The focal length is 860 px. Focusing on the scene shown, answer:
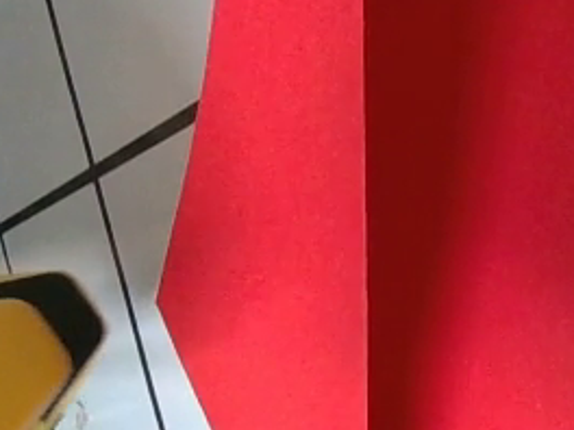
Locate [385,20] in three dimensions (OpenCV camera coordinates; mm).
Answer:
(16, -31, 137)

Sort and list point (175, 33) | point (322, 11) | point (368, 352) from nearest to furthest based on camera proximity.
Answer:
point (322, 11) → point (368, 352) → point (175, 33)

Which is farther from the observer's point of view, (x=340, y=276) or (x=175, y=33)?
(x=175, y=33)

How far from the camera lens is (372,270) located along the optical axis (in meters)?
0.150

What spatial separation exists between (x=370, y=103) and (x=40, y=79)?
15.2 cm

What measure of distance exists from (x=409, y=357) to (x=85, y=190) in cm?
14.0

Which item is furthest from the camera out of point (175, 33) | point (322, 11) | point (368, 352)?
point (175, 33)

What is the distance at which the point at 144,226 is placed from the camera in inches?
9.01

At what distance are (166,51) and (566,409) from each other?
0.125 m

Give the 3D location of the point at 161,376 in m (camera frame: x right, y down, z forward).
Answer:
(-0.033, 0.044, 0.239)

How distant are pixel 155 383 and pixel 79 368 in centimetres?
7.9

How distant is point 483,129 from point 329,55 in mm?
26

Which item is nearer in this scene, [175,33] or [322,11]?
[322,11]

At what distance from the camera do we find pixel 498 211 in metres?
0.123

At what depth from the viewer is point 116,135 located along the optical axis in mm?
233

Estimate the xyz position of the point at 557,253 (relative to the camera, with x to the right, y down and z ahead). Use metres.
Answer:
(0.037, 0.005, 0.114)

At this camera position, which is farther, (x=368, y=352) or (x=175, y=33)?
(x=175, y=33)

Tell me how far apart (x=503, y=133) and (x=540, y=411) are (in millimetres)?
41

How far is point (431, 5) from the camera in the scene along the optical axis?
128mm

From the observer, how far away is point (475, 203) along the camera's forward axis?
12.6cm

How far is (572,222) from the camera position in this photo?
0.112 m

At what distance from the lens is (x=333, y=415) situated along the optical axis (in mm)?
159

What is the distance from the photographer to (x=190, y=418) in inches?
9.05
